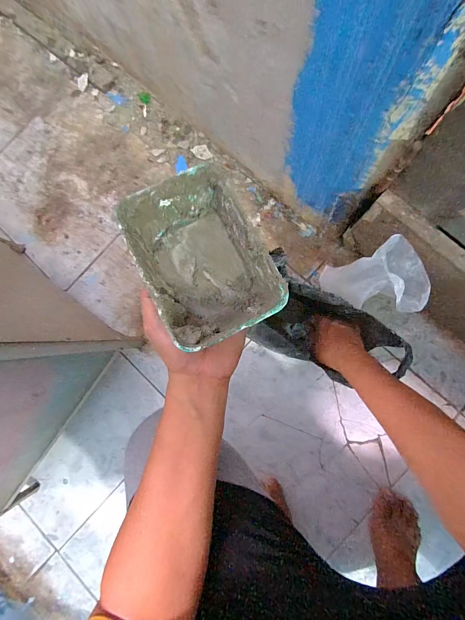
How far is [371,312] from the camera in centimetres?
62.1

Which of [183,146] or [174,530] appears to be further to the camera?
[183,146]

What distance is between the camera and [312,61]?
338 millimetres

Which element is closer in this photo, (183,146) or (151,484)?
(151,484)

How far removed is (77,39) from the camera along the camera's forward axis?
0.714 meters

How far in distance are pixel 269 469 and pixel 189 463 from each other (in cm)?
34.4

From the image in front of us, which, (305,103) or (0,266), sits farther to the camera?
(0,266)

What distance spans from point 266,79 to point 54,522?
91.8 cm

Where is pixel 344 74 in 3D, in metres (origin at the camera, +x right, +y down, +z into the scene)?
(0.123, -0.259, 0.322)

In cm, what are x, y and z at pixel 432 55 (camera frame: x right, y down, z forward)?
(16.8, -21.4, 24.6)

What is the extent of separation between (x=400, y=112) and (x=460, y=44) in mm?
71

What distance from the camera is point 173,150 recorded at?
0.702m

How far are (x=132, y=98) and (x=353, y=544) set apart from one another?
1073 millimetres

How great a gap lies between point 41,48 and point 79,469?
1.008 metres

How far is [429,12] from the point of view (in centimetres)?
22.7

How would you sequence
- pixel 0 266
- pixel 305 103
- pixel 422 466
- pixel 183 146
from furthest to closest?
1. pixel 183 146
2. pixel 0 266
3. pixel 305 103
4. pixel 422 466

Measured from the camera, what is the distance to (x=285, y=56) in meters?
0.354

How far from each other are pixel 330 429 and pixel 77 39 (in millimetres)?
1074

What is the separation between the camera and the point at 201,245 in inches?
12.59

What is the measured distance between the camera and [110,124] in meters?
0.709

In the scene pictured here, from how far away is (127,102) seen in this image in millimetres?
709

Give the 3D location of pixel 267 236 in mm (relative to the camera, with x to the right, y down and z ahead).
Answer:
(78, -165, 654)

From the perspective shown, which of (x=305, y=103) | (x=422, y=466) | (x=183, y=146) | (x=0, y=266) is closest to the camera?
(x=422, y=466)
